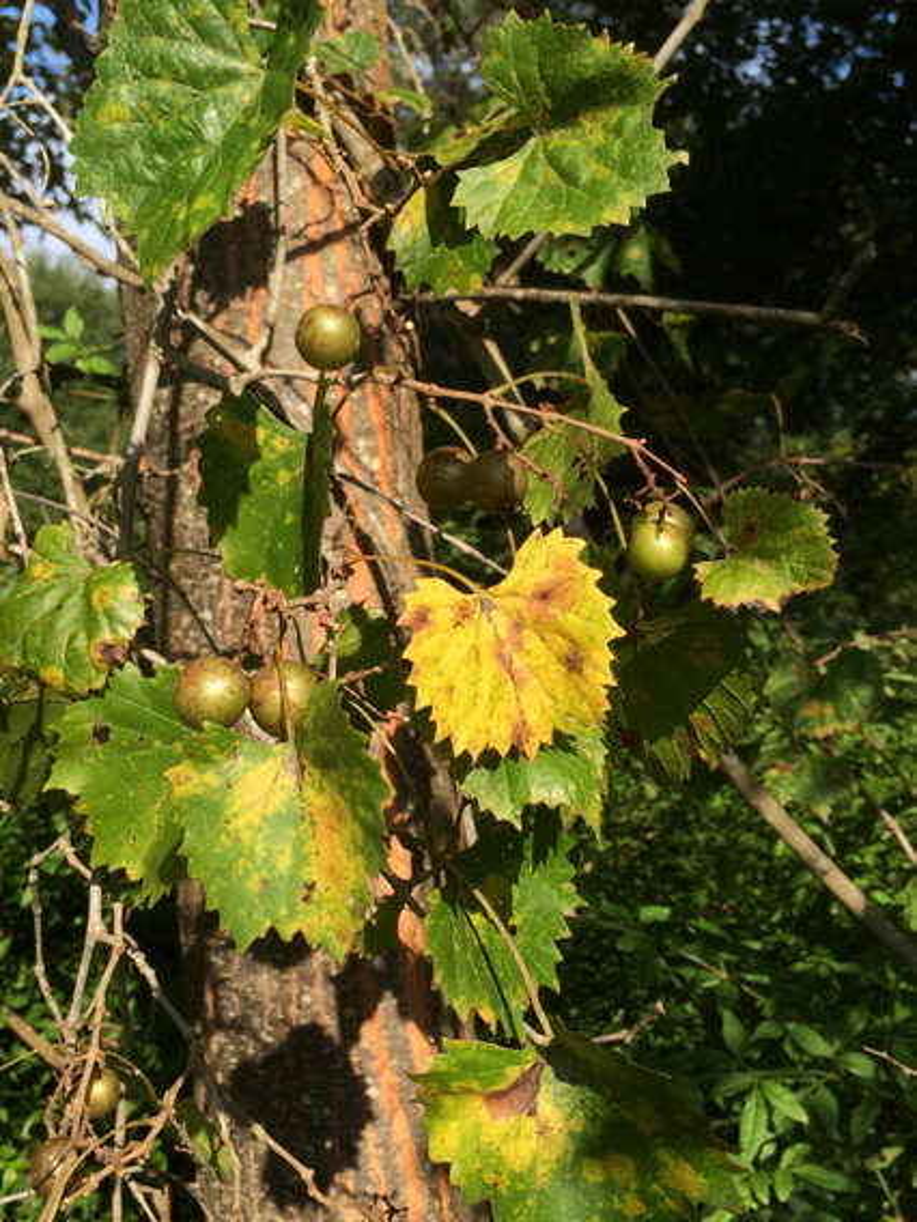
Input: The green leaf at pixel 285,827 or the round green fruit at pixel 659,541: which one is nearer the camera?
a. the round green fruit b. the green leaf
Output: b.
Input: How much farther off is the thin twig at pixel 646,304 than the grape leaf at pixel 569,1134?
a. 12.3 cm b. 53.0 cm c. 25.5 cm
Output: a.
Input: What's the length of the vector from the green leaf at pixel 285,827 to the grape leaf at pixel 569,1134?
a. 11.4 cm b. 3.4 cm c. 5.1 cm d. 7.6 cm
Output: a.
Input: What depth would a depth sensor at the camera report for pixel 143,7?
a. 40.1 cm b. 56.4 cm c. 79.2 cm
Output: a.
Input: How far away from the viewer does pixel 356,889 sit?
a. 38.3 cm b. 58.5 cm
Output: a.
